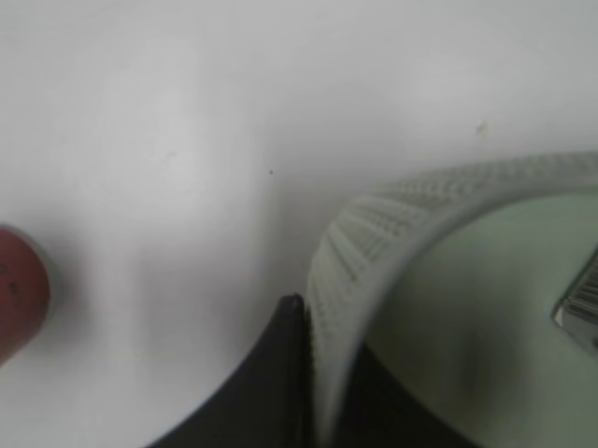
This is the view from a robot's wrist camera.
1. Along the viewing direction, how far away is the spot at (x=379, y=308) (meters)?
0.182 m.
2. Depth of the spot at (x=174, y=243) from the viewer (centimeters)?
20.1 cm.
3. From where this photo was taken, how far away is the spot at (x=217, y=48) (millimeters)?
187 mm.
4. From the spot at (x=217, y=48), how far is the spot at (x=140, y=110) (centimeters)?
4.1 cm.
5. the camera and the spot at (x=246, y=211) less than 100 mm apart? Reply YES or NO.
NO.
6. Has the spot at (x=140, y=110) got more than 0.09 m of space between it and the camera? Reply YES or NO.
YES.
